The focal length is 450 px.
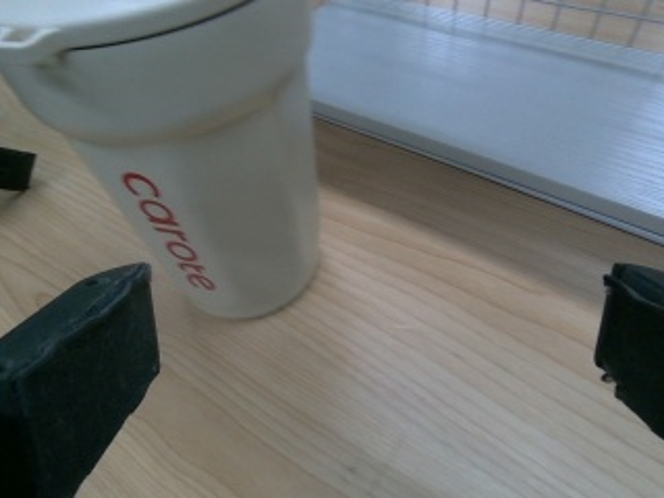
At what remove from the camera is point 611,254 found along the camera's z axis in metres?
0.211

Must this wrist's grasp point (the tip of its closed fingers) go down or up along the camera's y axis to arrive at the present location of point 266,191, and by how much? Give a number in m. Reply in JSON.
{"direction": "up", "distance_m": 0.026}

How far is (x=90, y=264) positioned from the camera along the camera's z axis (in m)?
0.239

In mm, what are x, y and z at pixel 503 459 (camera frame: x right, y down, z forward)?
(61, 76, 160)

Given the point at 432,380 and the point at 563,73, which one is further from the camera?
the point at 563,73

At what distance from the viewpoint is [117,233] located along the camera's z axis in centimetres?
25.2

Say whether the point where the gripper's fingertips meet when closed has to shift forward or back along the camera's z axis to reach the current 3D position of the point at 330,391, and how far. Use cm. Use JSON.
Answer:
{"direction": "forward", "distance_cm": 7.0}

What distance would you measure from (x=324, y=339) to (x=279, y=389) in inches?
1.12

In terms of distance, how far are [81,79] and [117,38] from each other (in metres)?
0.014

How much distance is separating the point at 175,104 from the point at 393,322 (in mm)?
129

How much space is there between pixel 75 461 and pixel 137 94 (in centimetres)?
7.9

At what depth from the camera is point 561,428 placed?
16.5cm

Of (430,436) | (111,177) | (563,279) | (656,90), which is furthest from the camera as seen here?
(656,90)

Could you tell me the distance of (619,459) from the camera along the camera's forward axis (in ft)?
0.514

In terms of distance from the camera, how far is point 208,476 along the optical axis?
16.6cm

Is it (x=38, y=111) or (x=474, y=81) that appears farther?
(x=474, y=81)

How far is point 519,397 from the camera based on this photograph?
0.173m

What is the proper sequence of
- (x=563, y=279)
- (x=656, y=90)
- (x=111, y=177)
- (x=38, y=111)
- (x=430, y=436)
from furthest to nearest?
(x=656, y=90) > (x=563, y=279) > (x=430, y=436) > (x=111, y=177) > (x=38, y=111)

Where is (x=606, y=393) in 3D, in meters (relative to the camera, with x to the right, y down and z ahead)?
(0.106, 0.055, 0.171)

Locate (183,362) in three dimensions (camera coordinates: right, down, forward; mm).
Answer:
(-64, 49, 196)

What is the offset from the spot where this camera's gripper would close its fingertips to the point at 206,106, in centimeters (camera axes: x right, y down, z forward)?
(-4.2, -4.2, 0.2)

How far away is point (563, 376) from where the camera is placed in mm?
177

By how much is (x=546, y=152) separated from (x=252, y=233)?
0.170m

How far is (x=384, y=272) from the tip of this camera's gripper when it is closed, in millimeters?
105

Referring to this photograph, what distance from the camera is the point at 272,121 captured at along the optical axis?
13.4 cm

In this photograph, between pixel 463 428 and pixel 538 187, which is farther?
pixel 538 187
